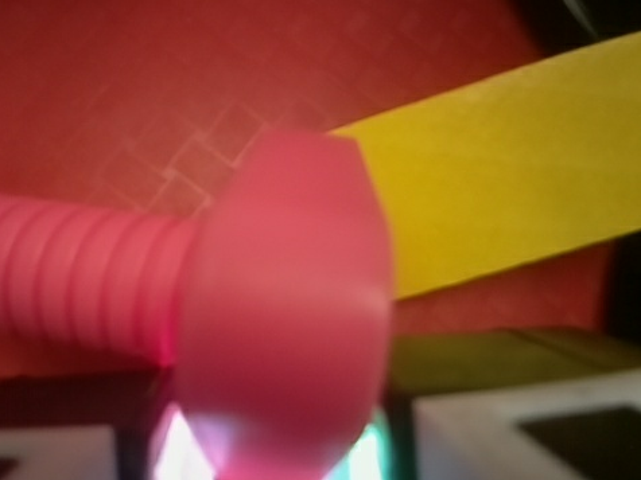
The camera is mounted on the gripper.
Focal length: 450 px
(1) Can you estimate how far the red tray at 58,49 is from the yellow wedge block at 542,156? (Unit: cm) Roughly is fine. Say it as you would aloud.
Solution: eight centimetres
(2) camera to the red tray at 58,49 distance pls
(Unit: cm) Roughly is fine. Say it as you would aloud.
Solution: seven centimetres
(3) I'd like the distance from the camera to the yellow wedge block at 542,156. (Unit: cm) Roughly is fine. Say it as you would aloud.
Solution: seven centimetres
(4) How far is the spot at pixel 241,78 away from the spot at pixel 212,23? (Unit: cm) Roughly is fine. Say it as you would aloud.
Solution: one centimetre
